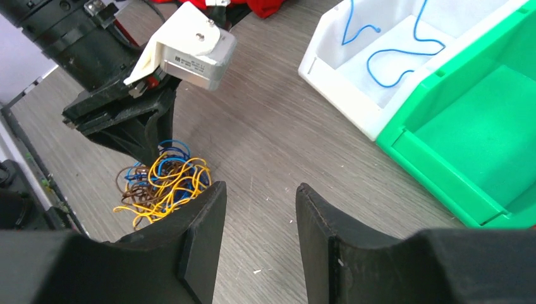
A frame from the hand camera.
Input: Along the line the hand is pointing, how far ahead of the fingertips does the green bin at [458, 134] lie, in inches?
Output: 4.2 in
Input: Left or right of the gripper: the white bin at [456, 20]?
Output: right
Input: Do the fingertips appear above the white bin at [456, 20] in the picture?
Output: no
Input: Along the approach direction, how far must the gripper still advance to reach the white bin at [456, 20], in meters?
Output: 0.222 m
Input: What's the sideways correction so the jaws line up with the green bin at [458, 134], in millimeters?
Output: right: 196 mm
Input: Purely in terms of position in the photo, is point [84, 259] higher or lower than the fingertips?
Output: lower
